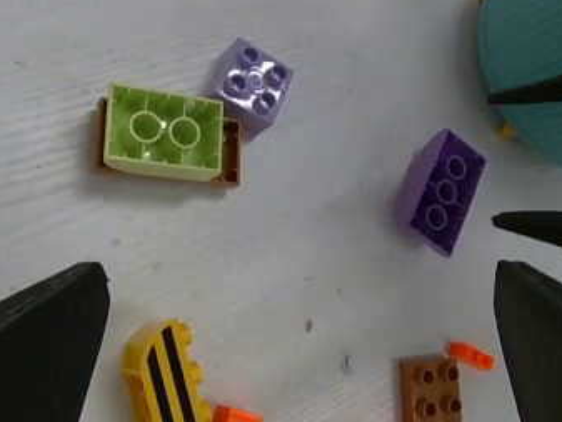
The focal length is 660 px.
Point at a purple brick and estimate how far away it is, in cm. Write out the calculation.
Location: (444, 174)
Opposite edges: (406, 177), (471, 203)
Size in the image = sqrt((471 - 406)**2 + (203 - 177)**2) = 70 px
Real size ~ 3.7 cm
Distance from the camera = focal length * real size / size in the image = 660 * 3.7 / 70 = 34.9 cm
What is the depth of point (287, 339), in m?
0.309
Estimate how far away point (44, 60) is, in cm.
27.6
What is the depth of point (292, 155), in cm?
32.8
